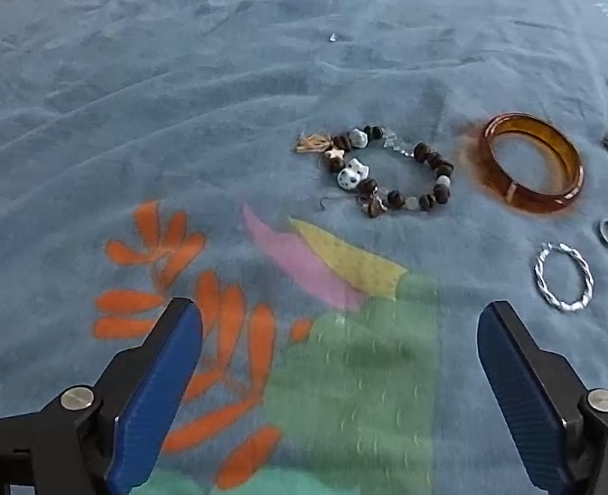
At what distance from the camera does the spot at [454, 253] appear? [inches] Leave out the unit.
9.2
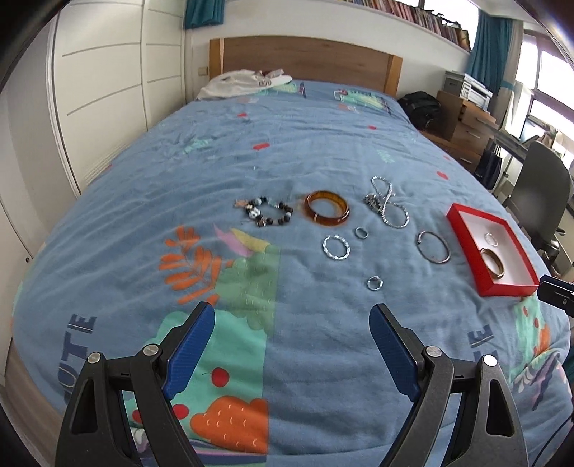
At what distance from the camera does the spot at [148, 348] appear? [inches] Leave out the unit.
2.6
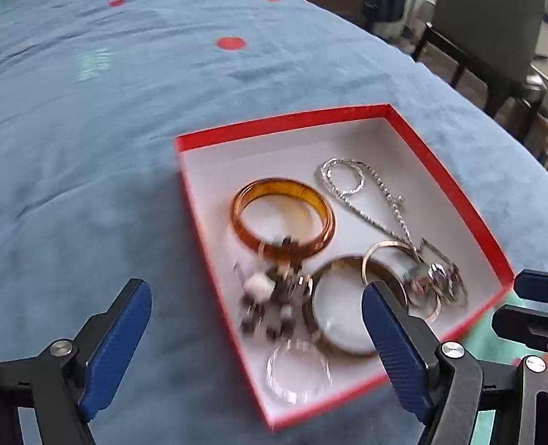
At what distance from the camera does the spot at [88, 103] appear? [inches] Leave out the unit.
11.8
